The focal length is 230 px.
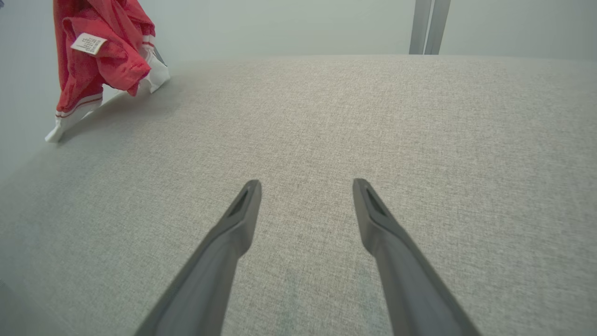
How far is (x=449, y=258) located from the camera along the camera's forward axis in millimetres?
144

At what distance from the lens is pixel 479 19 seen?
512 millimetres

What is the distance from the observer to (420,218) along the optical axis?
0.16 metres

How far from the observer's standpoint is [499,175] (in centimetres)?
17.3

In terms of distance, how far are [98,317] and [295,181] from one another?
0.20m

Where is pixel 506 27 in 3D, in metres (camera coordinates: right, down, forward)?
(0.475, -0.321, 0.501)

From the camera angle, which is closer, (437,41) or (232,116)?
(232,116)

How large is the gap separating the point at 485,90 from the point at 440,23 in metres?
0.42

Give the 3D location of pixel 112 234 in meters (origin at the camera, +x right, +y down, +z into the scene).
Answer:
(-0.181, 0.065, 0.219)

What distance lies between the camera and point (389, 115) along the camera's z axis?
244 mm

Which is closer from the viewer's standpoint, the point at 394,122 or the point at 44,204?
the point at 394,122

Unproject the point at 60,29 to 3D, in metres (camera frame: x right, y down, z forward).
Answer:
(-0.327, -0.190, 0.295)

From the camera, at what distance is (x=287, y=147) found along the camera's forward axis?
0.782 feet

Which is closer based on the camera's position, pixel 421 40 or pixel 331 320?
pixel 331 320

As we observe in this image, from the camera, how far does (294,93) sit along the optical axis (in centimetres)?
31.2

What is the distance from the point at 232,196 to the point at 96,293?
0.467 ft

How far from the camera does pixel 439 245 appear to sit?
0.15m

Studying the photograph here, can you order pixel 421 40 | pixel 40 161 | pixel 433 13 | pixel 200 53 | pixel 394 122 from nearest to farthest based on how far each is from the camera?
pixel 394 122 < pixel 40 161 < pixel 433 13 < pixel 421 40 < pixel 200 53

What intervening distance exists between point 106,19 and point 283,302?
410mm

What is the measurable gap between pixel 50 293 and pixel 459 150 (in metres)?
0.40

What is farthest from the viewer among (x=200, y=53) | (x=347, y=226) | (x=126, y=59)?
(x=200, y=53)

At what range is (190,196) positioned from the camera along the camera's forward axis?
0.22 meters

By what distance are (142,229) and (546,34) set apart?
0.83m
